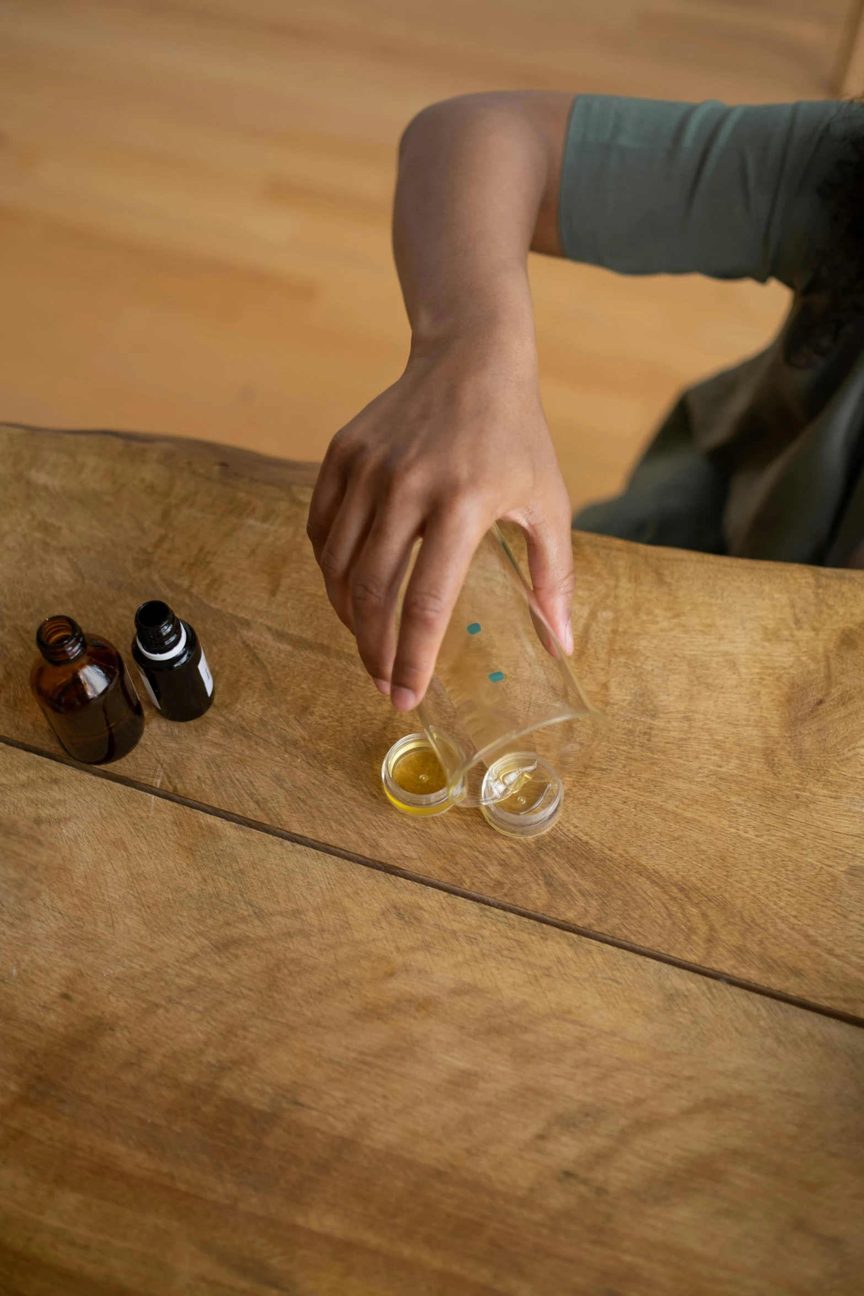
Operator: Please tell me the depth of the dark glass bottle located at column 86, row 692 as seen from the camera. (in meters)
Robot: 0.600m.
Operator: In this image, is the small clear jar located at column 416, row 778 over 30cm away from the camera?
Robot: Yes.
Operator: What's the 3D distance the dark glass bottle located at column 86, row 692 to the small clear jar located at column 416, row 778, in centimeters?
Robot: 14.2cm.
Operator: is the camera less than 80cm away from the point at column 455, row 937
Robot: Yes.
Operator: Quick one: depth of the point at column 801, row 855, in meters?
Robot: 0.594m.
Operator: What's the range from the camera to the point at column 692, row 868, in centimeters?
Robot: 59.1cm.
